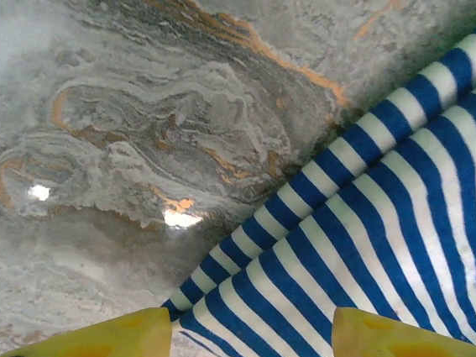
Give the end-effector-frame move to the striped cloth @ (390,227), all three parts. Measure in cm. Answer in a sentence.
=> Along the gripper's own axes, the striped cloth is offset from the fingertips by 3.9 cm right, 2.6 cm up and 1.1 cm forward.
